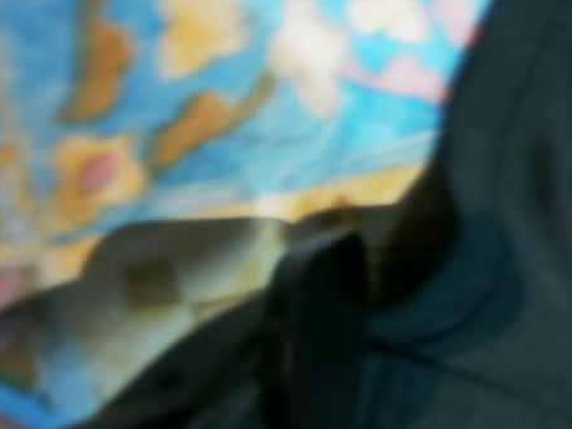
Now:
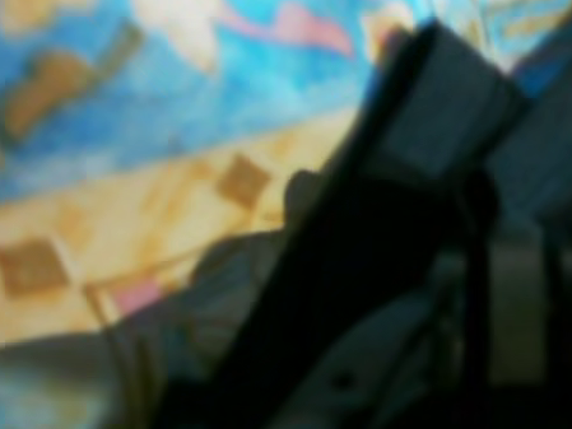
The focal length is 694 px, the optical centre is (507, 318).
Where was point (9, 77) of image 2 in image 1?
[166, 115]
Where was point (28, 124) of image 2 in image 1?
[175, 157]
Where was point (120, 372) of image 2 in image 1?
hidden
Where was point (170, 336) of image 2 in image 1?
hidden
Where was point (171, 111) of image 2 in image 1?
[292, 152]
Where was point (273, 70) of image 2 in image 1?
[379, 118]
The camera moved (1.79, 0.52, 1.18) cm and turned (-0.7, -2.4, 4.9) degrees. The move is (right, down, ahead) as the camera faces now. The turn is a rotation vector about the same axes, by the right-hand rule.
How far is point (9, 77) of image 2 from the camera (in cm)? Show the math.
Same point in image 1: (166, 115)
Lens distortion: small
With the camera's turn undone = (166, 115) rotated by (0.7, 2.4, -4.9) degrees = (184, 138)
Disparity in x = 184 - 9 = 175 px
Pixels from centre = 184 - 507 = -323 px
Depth = (focal length × move right - pixels from centre × move ahead) / disparity = (694 × 1.79 - (-323) × 1.18) / 175 = (1242.26 - (-381.14)) / 175 = 1623.4 / 175 = 9.3 cm
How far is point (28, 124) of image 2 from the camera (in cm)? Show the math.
Same point in image 1: (175, 157)
Lens distortion: small
With the camera's turn undone = (175, 157) rotated by (0.7, 2.4, -4.9) degrees = (197, 179)
Disparity in x = 197 - 28 = 169 px
Pixels from centre = 197 - 507 = -310 px
Depth = (focal length × move right - pixels from centre × move ahead) / disparity = (694 × 1.79 - (-310) × 1.18) / 169 = (1242.26 - (-365.8)) / 169 = 1608.06 / 169 = 9.5 cm
